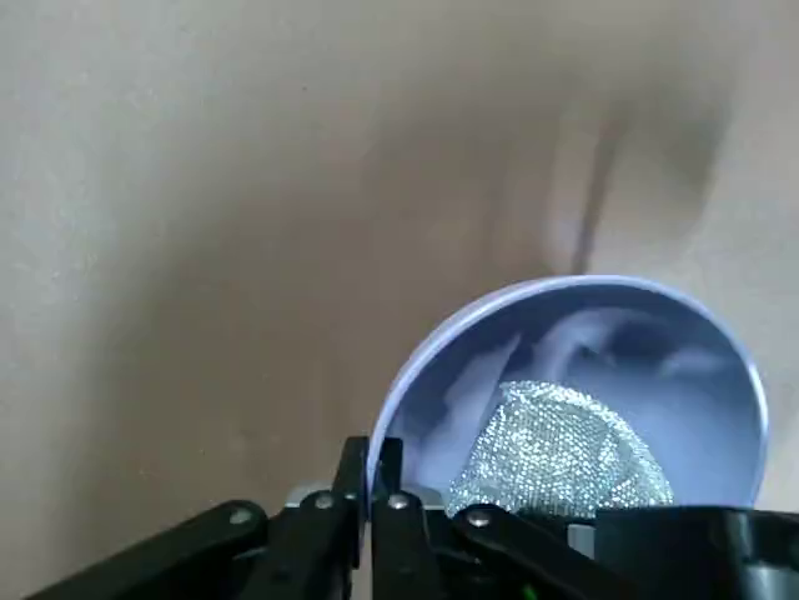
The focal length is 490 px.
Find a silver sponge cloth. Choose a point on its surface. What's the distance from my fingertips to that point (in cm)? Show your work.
Where the fingertips would meet: at (376, 464), depth ≈ 15.6 cm
Silver sponge cloth: at (553, 453), depth ≈ 17.1 cm
Ahead = object depth − fingertip depth = 17.1 − 15.6 = 1.5 cm
Right of the fingertips ≈ 6.2 cm
Down from the fingertips ≈ 0.1 cm
Straight-line distance = √(ahead² + right² + down²) = √(1.5² + 6.2² + 0.1²) = 6.4 cm
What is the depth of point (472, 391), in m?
0.17
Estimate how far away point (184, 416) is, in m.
0.18
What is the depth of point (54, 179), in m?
0.16
